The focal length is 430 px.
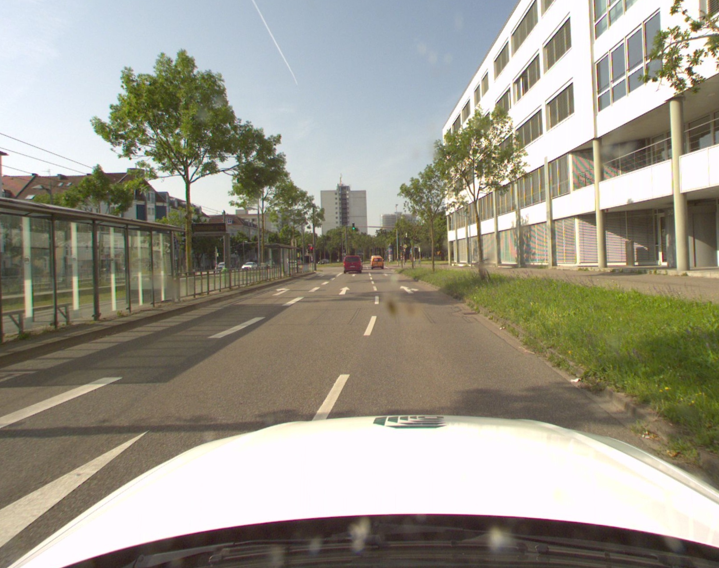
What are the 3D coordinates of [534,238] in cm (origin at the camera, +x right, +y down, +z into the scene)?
(1306, -334, 3056)

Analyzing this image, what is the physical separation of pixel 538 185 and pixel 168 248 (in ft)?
75.8

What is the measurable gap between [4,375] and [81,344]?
2.19m

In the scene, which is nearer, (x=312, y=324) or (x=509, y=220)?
(x=312, y=324)

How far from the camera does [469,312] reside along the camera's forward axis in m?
12.0

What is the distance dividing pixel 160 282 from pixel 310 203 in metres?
29.2

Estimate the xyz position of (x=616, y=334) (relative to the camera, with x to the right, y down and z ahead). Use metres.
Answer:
(3.93, 0.76, 6.25)

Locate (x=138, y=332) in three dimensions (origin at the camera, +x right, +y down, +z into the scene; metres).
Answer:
(-4.64, 0.99, 9.87)

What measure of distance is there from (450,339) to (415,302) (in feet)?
23.4

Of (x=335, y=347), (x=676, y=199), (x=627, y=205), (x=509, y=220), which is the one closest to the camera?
(x=335, y=347)

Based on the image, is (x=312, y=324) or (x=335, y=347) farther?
(x=312, y=324)

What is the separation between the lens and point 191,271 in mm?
17901

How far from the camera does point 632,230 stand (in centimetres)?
2507

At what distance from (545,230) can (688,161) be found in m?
12.8

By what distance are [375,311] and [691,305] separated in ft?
25.4

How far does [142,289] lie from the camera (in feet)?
48.4

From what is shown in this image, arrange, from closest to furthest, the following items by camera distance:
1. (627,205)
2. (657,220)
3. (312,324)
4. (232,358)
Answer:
(232,358) → (312,324) → (627,205) → (657,220)

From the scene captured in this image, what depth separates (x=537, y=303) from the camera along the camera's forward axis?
32.8 feet

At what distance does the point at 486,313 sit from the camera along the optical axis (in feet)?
36.9

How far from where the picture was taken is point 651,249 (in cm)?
1999

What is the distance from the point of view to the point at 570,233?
25.2 m

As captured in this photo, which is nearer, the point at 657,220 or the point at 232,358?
the point at 232,358

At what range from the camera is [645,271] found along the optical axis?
1637cm
